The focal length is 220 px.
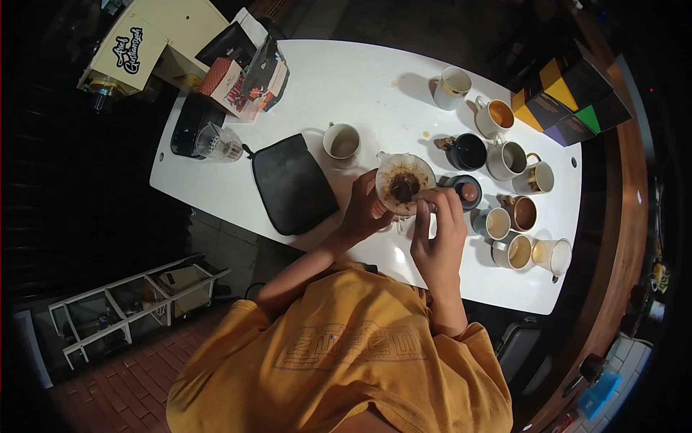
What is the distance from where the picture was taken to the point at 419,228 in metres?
0.26

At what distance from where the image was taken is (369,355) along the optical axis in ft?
0.70

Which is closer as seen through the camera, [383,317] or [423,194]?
[423,194]

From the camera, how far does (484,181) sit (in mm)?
463

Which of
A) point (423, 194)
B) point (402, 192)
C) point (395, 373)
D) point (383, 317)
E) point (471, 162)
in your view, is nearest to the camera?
point (395, 373)

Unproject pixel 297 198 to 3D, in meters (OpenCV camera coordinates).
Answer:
(-0.097, -0.040, 0.515)

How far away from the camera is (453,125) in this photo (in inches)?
18.06

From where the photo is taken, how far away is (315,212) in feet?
1.66

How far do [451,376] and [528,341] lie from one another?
0.70 m

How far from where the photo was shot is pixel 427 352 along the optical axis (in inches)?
8.76

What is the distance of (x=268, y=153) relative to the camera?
52.7cm

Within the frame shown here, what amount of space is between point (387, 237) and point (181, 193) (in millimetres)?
650

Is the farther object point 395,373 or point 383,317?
point 383,317

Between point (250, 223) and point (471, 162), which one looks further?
point (250, 223)

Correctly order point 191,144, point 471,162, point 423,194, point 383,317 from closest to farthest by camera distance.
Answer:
point 423,194 < point 383,317 < point 471,162 < point 191,144

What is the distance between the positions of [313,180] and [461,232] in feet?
1.17

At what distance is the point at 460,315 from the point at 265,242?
4.614 feet

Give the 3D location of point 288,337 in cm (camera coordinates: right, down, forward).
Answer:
(-6.4, 15.3, 24.5)

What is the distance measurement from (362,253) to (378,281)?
0.11 metres

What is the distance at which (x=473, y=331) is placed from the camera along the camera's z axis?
0.30 meters

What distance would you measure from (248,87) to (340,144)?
0.836 feet

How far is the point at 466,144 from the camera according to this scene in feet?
1.37

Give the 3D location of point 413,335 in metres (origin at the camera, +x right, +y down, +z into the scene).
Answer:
(0.102, 0.163, 0.260)
